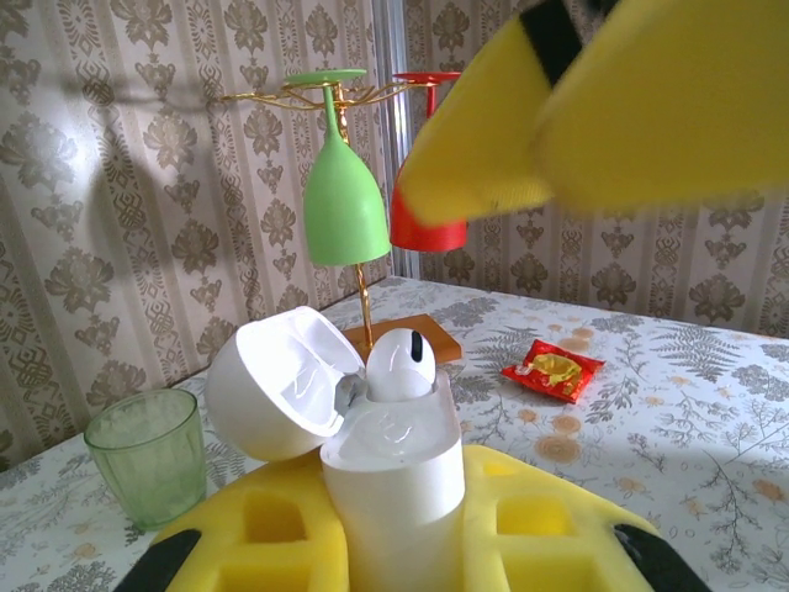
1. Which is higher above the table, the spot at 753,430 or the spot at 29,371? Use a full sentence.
Of the spot at 753,430 and the spot at 29,371, the spot at 29,371 is higher.
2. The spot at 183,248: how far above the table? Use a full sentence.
The spot at 183,248 is 0.161 meters above the table.
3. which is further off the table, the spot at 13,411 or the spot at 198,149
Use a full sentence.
Of the spot at 13,411 and the spot at 198,149, the spot at 198,149 is higher.
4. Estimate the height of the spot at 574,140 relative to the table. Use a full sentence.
Measured up from the table, the spot at 574,140 is at 0.297 meters.
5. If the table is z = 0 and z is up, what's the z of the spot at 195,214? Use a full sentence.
The spot at 195,214 is 0.199 meters above the table.
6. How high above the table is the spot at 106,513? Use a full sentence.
Relative to the table, the height of the spot at 106,513 is 0.000 meters.
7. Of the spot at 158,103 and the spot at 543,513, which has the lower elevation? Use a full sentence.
The one that's lower is the spot at 543,513.
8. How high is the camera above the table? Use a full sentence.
The lens's height over the table is 0.303 meters.
